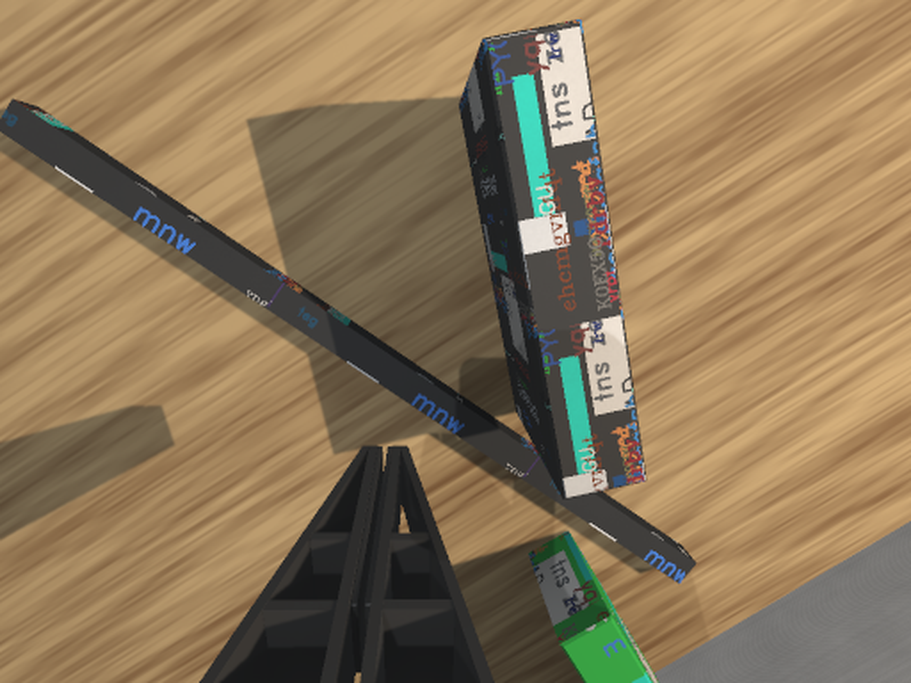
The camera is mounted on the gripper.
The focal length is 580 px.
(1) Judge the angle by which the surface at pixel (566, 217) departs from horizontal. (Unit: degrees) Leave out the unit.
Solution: 0
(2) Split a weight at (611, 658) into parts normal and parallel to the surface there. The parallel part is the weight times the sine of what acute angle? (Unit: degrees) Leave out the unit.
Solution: 0
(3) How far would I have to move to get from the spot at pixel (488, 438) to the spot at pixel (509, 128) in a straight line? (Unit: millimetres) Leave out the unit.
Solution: 108
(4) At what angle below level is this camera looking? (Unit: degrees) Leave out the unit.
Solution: 78
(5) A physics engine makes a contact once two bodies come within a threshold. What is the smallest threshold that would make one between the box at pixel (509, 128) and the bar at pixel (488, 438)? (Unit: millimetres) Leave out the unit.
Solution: 6
